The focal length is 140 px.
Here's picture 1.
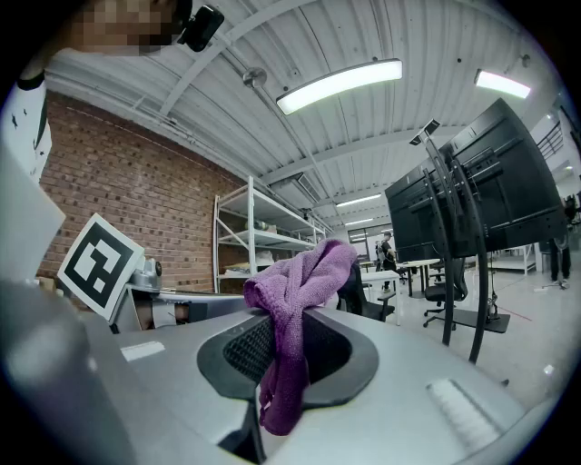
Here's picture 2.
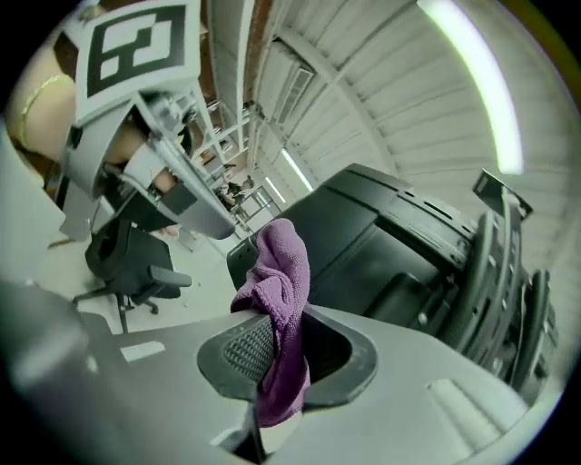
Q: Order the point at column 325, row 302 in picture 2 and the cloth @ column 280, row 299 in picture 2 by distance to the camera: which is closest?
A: The cloth @ column 280, row 299 in picture 2
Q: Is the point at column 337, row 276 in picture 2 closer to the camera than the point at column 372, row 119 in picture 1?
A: Yes
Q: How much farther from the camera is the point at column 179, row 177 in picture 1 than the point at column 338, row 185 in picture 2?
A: 0.76 meters
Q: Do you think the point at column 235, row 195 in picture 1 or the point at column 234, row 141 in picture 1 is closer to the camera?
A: The point at column 235, row 195 in picture 1
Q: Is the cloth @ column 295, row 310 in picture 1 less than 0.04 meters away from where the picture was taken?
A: No
